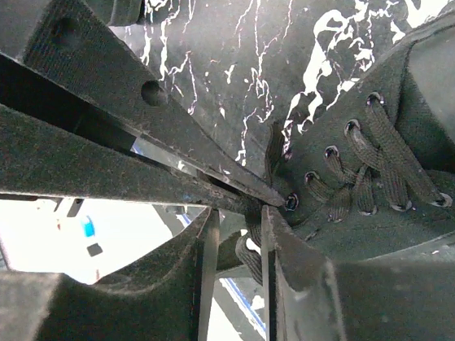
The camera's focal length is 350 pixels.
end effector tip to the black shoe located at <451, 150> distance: 8.4 centimetres
